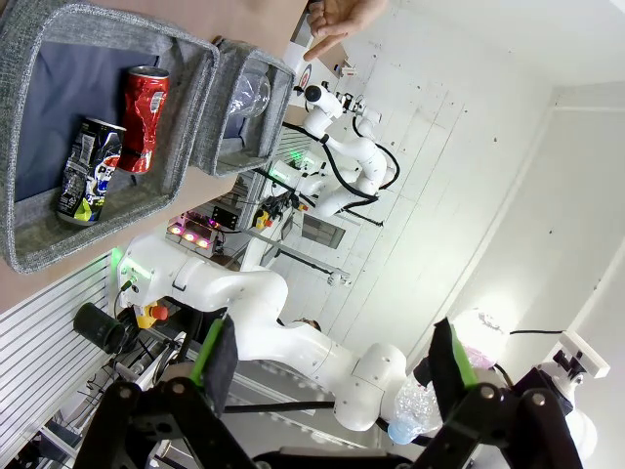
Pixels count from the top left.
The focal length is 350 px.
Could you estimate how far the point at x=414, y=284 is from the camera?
I'd say 3.913 m.
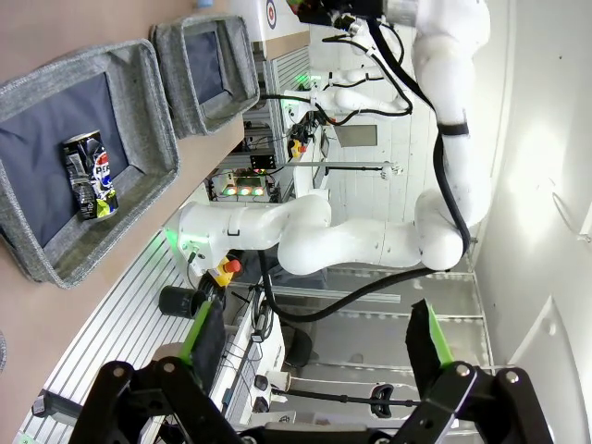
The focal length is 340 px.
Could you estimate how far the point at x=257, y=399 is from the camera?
I'd say 1.212 m.
